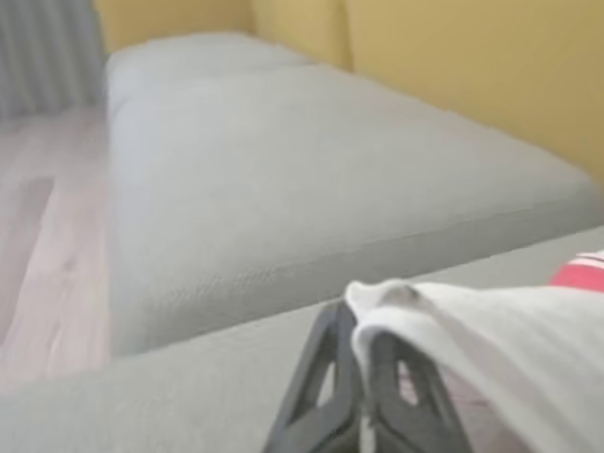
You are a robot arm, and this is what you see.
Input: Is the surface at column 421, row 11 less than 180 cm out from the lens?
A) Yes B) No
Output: A)
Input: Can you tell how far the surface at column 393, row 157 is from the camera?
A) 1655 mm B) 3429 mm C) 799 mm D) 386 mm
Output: C)
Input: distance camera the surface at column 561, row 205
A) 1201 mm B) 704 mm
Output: B)
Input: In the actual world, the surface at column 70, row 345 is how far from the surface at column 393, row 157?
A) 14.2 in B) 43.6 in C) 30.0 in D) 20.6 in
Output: C)
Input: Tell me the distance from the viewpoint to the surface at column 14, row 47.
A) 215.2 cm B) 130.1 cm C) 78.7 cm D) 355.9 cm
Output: D)
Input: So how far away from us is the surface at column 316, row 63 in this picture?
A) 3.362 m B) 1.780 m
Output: B)
